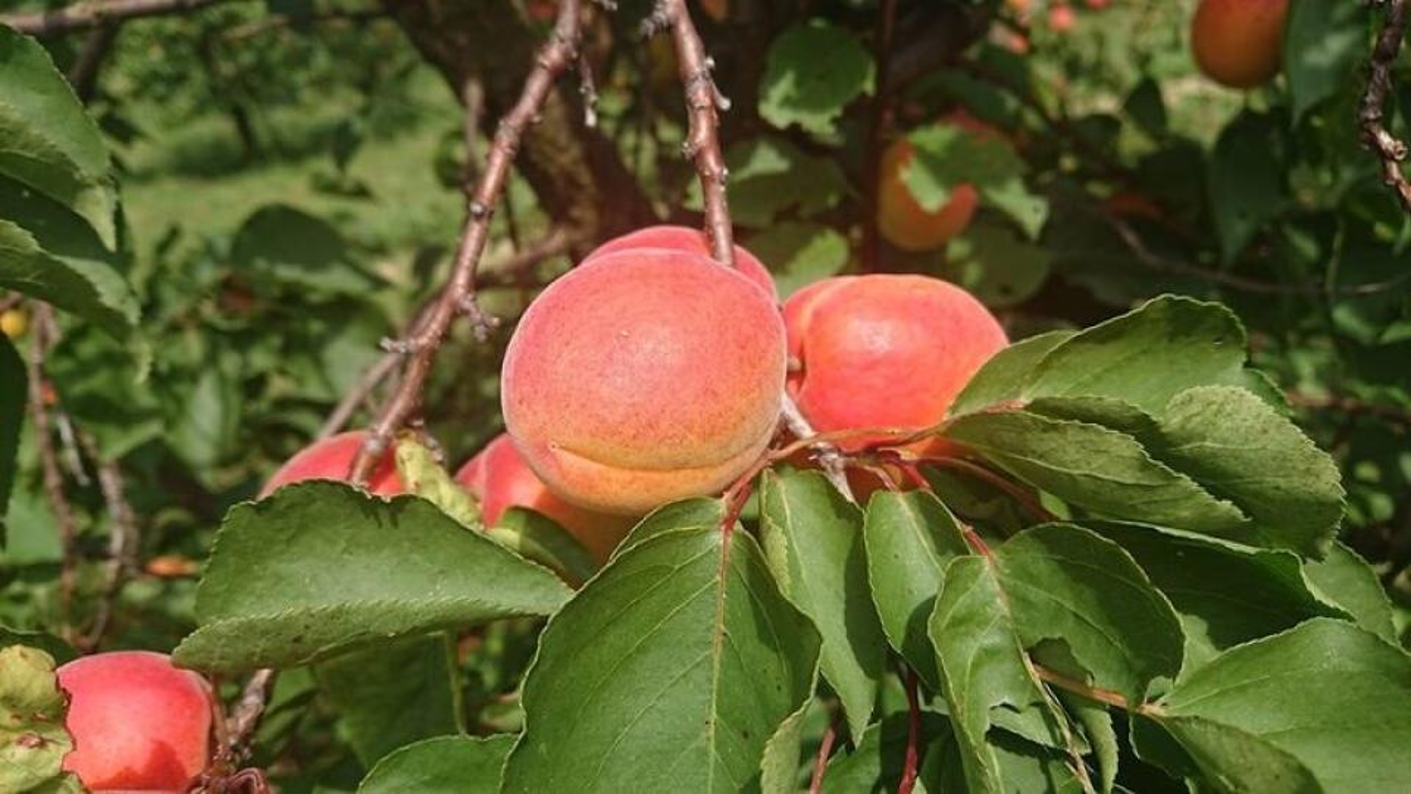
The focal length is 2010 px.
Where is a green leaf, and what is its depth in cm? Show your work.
Pixel: (349, 578)
Opposite edges: (196, 596), (557, 578)
Apparent span = √((557 − 196)² + (596 − 578)²) = 361 px
True span ≈ 6.3 cm
Depth = focal length × true span ÷ apparent span = 2010 × 6.3 ÷ 361 = 35.1 cm
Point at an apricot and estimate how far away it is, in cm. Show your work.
Pixel: (644, 378)
Opposite edges: (509, 431), (782, 322)
Apparent span = √((782 − 509)² + (431 − 322)²) = 294 px
True span ≈ 5.2 cm
Depth = focal length × true span ÷ apparent span = 2010 × 5.2 ÷ 294 = 35.6 cm
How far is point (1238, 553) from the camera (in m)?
0.342
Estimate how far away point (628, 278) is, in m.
0.360
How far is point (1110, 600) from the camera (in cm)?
33.4
